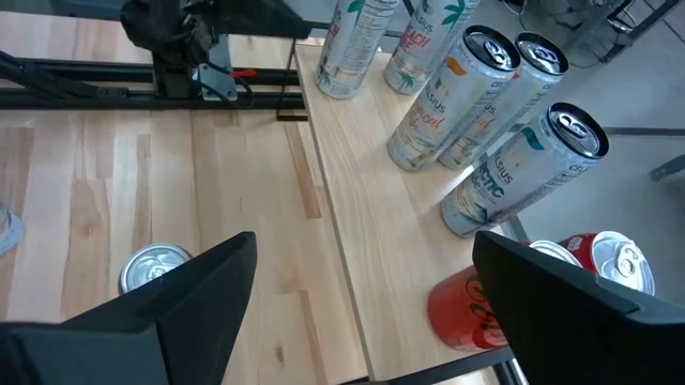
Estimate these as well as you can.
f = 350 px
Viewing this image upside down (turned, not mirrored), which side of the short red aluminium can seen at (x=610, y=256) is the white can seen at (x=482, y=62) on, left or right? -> right
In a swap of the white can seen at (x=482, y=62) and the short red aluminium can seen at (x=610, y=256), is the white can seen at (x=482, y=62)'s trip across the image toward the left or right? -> right
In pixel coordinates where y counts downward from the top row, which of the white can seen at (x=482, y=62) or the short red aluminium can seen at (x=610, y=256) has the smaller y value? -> the white can
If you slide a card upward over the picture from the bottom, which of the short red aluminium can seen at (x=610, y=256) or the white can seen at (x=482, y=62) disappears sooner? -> the short red aluminium can
